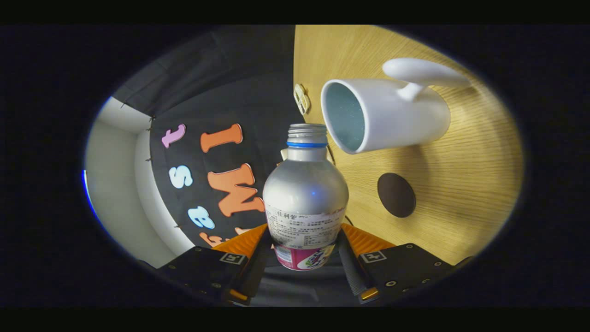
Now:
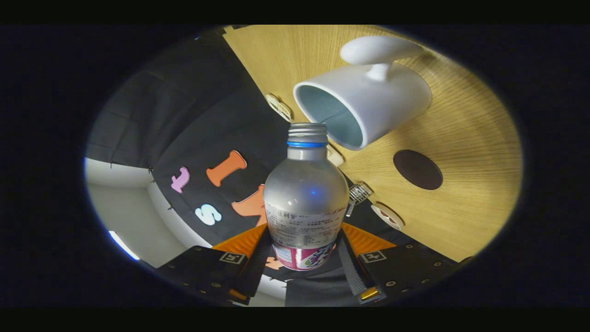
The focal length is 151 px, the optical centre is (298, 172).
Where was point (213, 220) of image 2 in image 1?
[182, 184]
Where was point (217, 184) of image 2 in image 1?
[205, 150]
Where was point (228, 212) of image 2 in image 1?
[201, 180]
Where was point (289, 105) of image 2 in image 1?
[311, 99]
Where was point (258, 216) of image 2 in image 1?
[226, 193]
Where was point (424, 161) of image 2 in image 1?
[406, 188]
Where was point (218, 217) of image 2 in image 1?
[188, 182]
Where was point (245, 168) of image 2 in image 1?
[239, 143]
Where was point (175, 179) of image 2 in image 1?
[169, 133]
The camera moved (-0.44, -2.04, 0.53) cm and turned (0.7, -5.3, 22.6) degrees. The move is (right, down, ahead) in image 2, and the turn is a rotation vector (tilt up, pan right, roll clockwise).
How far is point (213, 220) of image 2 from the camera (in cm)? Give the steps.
Match in image 1: (182, 184)
Lens distortion: too large to triangulate
Depth ≈ 90.8 cm
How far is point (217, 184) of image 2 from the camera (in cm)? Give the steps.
Match in image 1: (205, 150)
Lens distortion: too large to triangulate
Depth ≈ 85.8 cm
